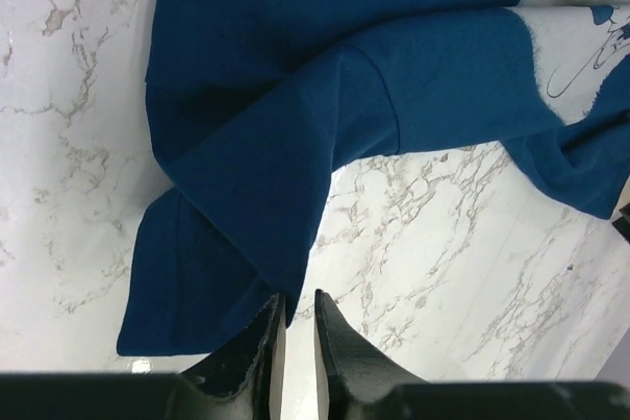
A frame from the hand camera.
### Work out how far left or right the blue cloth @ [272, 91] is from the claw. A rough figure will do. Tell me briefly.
1 centimetre left or so.

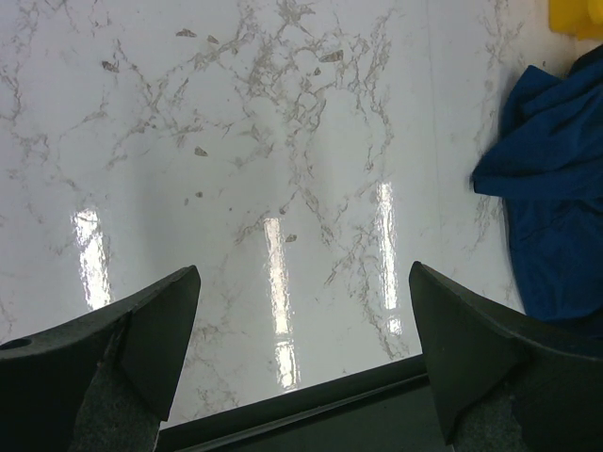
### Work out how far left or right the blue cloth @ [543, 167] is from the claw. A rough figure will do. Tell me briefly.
26 centimetres right or so.

